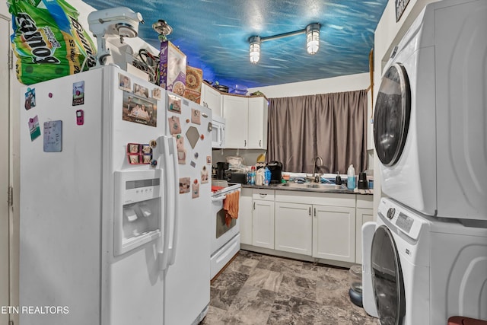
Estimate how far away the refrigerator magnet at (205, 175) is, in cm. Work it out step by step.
Edge pixels: (204, 165), (204, 183)
True size ~ 14.1 cm
Size in pixels = 183 - 165 = 18 px
Focal length ~ 210 px
Depth = focal length * true size / size in pixels = 210 * 14.1 / 18 = 164.5 cm
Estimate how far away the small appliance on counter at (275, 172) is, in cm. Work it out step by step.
Edge pixels: (274, 160), (274, 183)
True size ~ 34.1 cm
Size in pixels = 183 - 160 = 23 px
Depth = focal length * true size / size in pixels = 210 * 34.1 / 23 = 311.3 cm
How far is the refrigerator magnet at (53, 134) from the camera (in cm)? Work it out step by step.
Edge pixels: (53, 120), (53, 152)
True size ~ 16.2 cm
Size in pixels = 152 - 120 = 32 px
Depth = focal length * true size / size in pixels = 210 * 16.2 / 32 = 106.3 cm
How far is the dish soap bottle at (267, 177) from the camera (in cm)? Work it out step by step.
Edge pixels: (267, 166), (266, 185)
True size ~ 27.4 cm
Size in pixels = sqrt((267 - 266)**2 + (185 - 166)**2) = 19 px
Depth = focal length * true size / size in pixels = 210 * 27.4 / 19 = 302.8 cm
